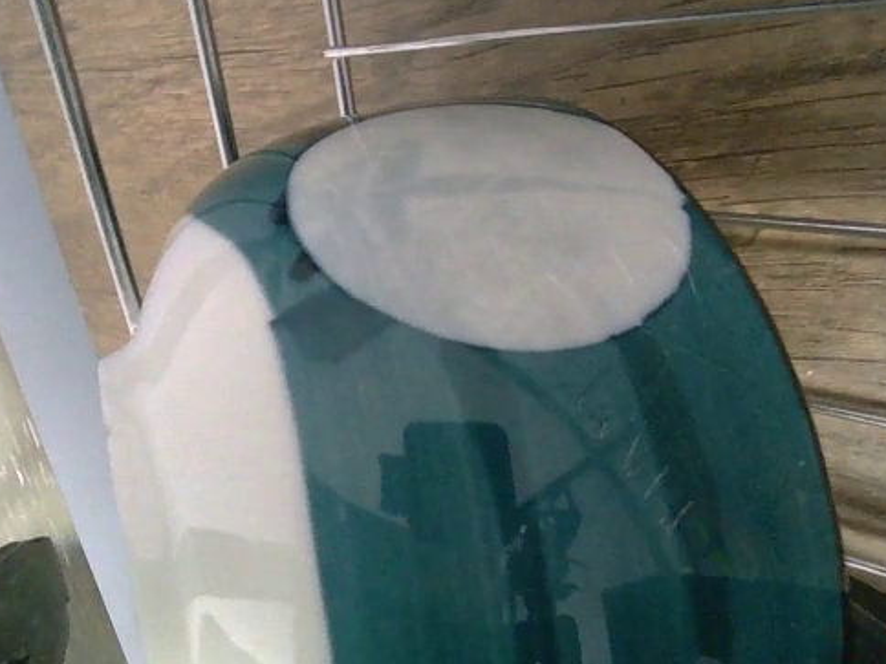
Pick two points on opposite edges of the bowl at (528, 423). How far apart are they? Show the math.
Real size: about 7.4 cm
Edge pixels: (107, 427), (813, 427)
Apparent size = 813 - 107 = 706 px
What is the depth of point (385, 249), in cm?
7.3
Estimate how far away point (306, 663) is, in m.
0.062
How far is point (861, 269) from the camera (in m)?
0.128
